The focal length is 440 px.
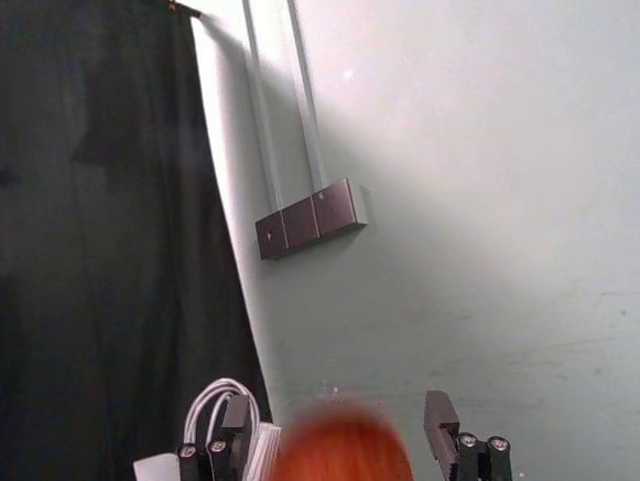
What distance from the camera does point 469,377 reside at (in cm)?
68.8

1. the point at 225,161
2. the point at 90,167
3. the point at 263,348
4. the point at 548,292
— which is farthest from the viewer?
the point at 225,161

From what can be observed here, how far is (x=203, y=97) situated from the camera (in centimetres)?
111.2

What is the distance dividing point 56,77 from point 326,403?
33.93 inches

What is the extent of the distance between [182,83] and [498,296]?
2.911 feet

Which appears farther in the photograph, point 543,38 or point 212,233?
point 212,233

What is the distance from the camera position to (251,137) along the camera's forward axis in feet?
3.378

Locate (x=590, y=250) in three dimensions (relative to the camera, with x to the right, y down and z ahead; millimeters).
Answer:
(364, 14, 589)

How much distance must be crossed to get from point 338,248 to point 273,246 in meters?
0.147

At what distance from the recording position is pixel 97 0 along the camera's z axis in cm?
98.0

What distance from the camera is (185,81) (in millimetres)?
1092

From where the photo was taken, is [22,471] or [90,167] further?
[90,167]

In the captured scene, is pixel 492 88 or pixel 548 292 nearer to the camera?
pixel 548 292

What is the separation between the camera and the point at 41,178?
2.621 feet

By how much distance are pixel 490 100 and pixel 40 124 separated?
2.691ft

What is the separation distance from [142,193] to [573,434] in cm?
88.6

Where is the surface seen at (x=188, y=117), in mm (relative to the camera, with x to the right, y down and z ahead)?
(-324, -303, 1064)

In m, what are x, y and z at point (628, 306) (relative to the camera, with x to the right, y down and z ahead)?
(0.395, 0.084, 0.561)

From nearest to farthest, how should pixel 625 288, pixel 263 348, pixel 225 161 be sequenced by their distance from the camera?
pixel 625 288, pixel 263 348, pixel 225 161

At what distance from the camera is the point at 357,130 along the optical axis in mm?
841

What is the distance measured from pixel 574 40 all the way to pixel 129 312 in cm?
87.5

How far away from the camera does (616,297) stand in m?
0.570

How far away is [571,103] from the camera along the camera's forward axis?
1.998 ft
